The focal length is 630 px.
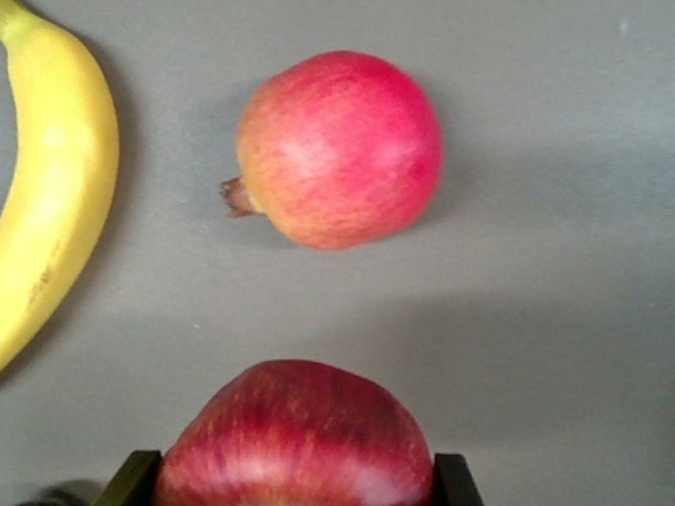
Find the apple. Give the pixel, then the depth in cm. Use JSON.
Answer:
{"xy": [290, 482], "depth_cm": 12.5}

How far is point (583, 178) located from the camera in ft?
0.915

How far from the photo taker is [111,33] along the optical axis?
0.917 feet

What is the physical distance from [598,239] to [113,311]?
8.89 inches

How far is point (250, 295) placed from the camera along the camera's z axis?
0.289 meters

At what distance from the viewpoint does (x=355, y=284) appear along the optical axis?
0.287 meters

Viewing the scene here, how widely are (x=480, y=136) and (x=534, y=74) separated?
0.035 metres

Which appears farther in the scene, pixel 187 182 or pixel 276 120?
pixel 187 182

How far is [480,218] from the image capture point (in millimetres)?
282

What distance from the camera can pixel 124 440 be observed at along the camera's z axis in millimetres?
298

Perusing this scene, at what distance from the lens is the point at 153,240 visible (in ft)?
0.946

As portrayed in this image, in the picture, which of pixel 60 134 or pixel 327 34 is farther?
pixel 327 34

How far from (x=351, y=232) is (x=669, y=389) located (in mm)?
176

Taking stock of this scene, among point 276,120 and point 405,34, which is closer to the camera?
point 276,120

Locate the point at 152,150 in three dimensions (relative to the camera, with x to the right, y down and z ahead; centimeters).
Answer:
(-8.4, -4.6, 28.4)

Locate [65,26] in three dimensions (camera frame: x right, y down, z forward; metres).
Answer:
(-0.122, -0.102, 0.280)

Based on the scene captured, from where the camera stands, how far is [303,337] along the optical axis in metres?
0.290

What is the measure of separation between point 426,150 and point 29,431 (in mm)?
232
